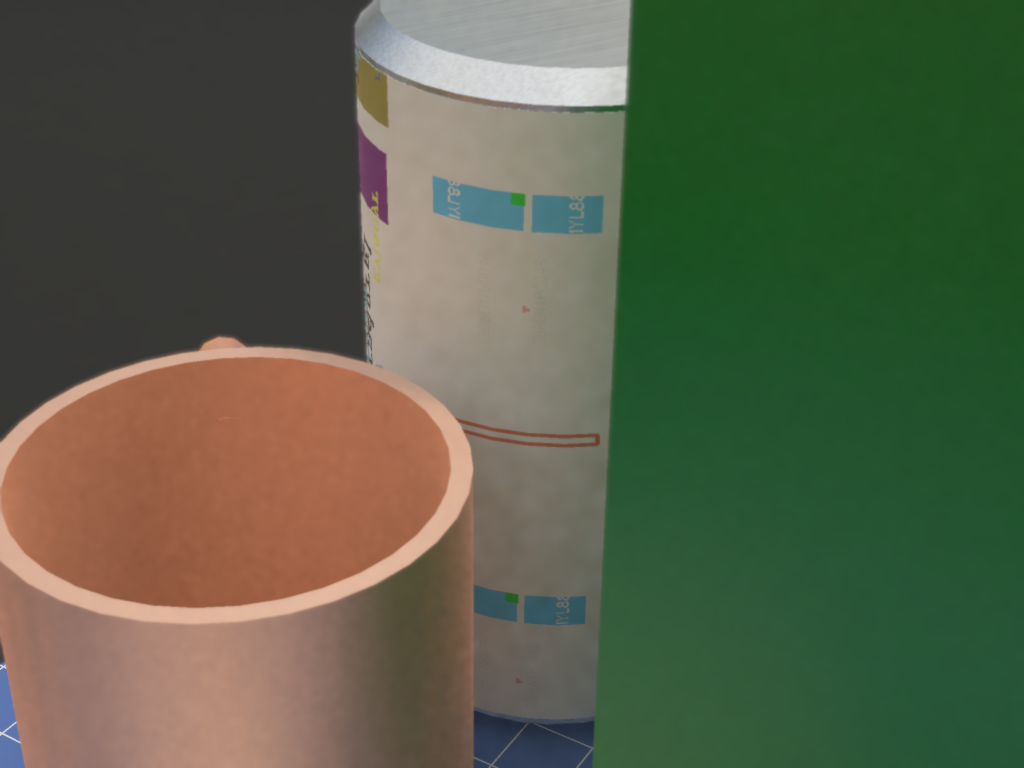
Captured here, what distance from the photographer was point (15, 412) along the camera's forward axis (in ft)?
6.85

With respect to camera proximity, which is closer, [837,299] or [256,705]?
[837,299]

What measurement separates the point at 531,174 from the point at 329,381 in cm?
4.5

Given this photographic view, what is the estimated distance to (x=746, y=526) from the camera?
0.17 metres

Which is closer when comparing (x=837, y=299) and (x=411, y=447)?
(x=837, y=299)

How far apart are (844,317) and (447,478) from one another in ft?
0.31

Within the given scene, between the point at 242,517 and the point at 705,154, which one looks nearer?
the point at 705,154

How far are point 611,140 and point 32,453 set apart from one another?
93 mm

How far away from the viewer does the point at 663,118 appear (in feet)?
0.49

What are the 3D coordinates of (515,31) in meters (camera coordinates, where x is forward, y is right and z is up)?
(0.244, 0.001, 0.052)

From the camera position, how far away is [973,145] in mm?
140

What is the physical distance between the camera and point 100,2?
346.2 cm

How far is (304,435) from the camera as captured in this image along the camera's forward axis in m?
0.26

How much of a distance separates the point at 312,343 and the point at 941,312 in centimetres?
212.1

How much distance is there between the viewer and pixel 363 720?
0.21 m

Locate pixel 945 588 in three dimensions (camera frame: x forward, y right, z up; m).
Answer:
(0.162, 0.042, -0.020)

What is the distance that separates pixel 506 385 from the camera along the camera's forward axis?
0.26 meters

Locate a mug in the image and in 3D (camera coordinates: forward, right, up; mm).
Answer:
(239, 527), at (268, -44, -23)
